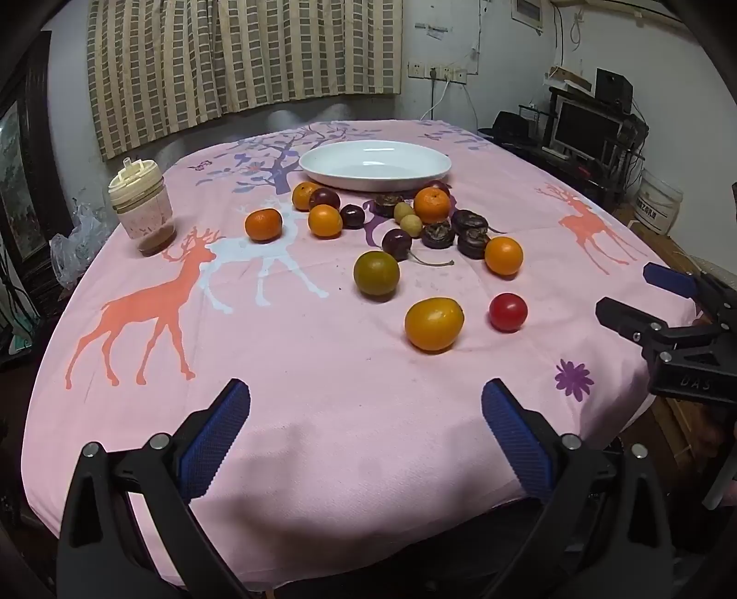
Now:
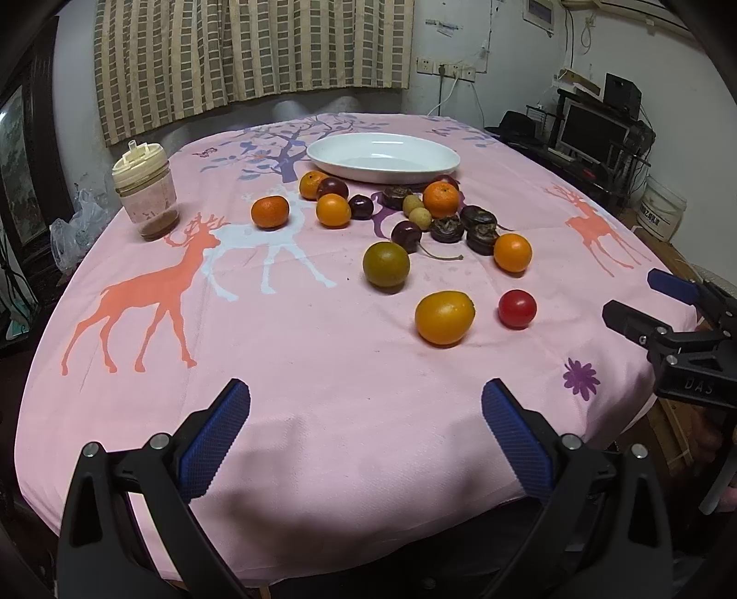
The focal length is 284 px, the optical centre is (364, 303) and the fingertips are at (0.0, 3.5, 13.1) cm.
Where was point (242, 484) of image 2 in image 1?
[243, 491]
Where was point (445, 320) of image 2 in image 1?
[434, 327]
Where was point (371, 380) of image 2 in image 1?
[364, 387]
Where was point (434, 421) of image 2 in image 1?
[428, 427]
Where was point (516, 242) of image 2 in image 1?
[507, 245]
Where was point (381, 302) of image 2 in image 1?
[374, 310]
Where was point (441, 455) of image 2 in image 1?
[436, 460]
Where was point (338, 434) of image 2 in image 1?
[335, 441]
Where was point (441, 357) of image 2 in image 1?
[433, 364]
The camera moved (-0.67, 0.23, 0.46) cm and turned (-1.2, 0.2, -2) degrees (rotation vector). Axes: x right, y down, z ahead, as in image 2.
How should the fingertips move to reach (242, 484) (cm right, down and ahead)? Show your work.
Match in image 1: (243, 491)
Lens distortion: too large to triangulate
Estimated depth ≈ 11.8 cm
Right of the camera ≈ -6.5 cm
Down from the camera ≈ 9.7 cm
From the fingertips = (right, down, depth) - fingertips = (-6.5, 9.7, 11.8) - (0.0, 3.5, 13.1) = (-6.5, 6.2, -1.3) cm
Between the fingers? no
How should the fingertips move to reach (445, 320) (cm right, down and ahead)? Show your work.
Match in image 1: (434, 327)
Lens distortion: small
Corrected for the turn = (434, 327) rotated by (1.2, -0.2, 2) degrees = (432, 323)
Disparity in x = 432 - 445 = -13 px
Pixels from centre = 432 - 364 = 68 px
Depth = (focal length · move right - pixels from centre · move ahead) / disparity = (284 · (-0.67) - 68 · 0.46) / (-13) = (-190.28 - 31.28) / (-13) = -221.56 / (-13) = 17.0 cm
Right of the camera ≈ 5.0 cm
Down from the camera ≈ 1.1 cm
From the fingertips = (right, down, depth) - fingertips = (5.0, 1.1, 17.0) - (0.0, 3.5, 13.1) = (5.0, -2.4, 3.9) cm
Between the fingers? no
